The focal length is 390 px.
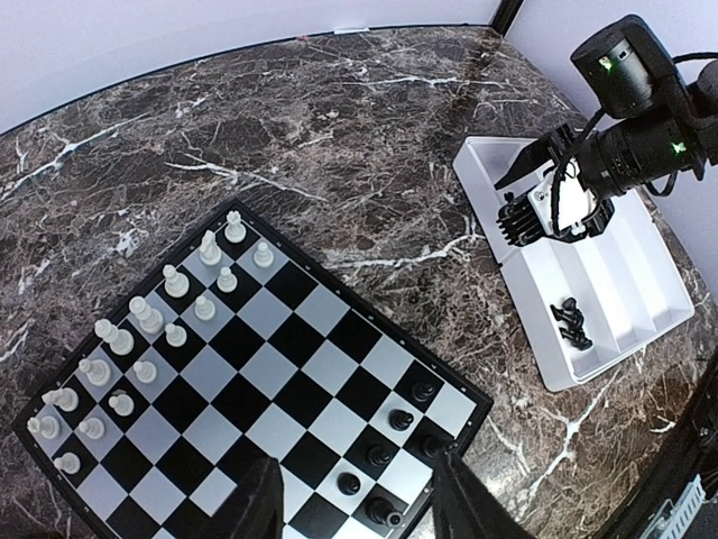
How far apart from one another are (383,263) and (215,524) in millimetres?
294

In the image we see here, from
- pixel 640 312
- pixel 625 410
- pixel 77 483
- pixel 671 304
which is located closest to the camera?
pixel 77 483

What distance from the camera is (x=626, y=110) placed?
0.219m

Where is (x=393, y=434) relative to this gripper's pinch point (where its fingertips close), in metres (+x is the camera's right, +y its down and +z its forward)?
(0.030, 0.066, 0.174)

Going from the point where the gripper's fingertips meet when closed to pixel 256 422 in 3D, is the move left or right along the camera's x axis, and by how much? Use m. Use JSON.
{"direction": "left", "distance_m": 0.068}

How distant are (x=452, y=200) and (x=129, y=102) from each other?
394 mm

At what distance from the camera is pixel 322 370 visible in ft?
0.912

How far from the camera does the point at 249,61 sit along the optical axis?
44.2 cm

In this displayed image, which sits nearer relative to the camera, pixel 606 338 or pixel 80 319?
pixel 80 319

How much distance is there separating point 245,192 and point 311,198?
0.064m

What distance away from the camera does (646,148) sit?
0.748 ft

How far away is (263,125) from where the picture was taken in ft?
1.294

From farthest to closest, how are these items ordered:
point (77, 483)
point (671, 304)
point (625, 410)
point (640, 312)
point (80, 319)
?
point (671, 304) → point (640, 312) → point (625, 410) → point (80, 319) → point (77, 483)

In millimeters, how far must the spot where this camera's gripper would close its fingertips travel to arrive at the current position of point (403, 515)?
195

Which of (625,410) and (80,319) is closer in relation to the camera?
(80,319)

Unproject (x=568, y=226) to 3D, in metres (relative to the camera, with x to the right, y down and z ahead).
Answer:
(0.175, -0.036, 0.272)

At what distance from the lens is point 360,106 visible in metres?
0.435

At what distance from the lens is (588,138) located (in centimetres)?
28.2

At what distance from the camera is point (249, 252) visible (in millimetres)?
308

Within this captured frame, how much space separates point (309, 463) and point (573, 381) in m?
0.228

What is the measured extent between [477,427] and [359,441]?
9.6cm

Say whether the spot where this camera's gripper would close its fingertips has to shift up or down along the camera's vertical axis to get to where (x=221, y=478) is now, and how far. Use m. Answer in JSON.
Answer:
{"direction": "down", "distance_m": 0.089}

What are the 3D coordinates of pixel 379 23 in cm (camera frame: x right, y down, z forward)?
(5.1, -41.6, 55.5)

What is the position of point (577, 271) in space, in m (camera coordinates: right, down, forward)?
(0.242, 0.000, 0.360)

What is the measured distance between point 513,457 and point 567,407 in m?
0.080

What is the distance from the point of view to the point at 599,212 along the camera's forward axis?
0.950 feet

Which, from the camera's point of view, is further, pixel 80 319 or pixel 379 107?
pixel 379 107
